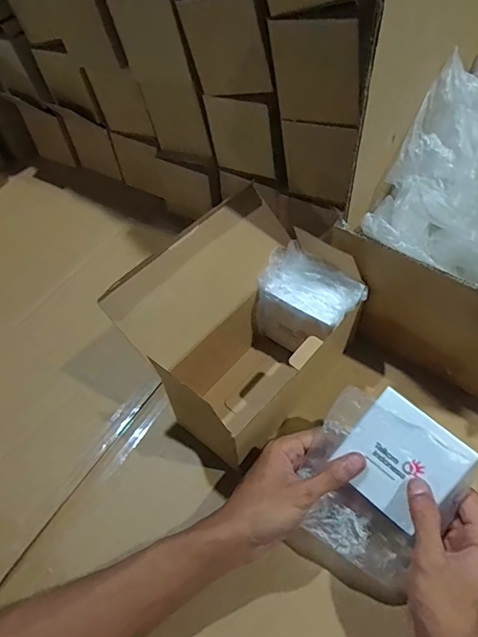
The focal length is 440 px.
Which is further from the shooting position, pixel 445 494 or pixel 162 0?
pixel 162 0

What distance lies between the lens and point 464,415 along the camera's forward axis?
47.5cm

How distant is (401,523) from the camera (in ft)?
1.183

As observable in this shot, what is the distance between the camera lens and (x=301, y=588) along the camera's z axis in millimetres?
388

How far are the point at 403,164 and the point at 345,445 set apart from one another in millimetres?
272

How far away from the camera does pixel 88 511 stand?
0.438 metres

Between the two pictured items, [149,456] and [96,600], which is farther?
[149,456]

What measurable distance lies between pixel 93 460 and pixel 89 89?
0.482 meters

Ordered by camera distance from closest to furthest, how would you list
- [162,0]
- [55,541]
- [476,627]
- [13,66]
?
1. [476,627]
2. [55,541]
3. [162,0]
4. [13,66]

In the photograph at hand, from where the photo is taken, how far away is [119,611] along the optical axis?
1.088ft

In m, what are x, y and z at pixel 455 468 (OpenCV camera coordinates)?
(0.170, 0.118, 0.349)

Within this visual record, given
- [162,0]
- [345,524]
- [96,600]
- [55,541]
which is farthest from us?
[162,0]

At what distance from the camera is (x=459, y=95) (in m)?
0.417

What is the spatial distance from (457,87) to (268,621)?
50.7cm

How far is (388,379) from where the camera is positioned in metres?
0.503

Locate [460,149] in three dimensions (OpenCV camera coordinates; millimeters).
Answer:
(212, -163, 426)

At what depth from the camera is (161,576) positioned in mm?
342

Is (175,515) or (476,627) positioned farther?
(175,515)

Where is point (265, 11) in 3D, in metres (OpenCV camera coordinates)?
(0.024, -0.285, 0.412)

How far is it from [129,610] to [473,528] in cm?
26.7

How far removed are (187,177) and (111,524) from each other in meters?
0.463

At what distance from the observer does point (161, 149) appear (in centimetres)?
63.2

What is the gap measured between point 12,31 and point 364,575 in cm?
78.0
